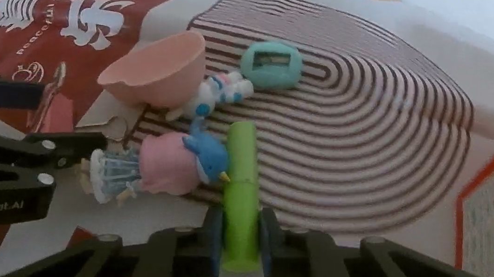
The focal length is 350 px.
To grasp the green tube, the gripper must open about 1.5 centimeters.
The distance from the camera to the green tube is 14.9 centimeters.
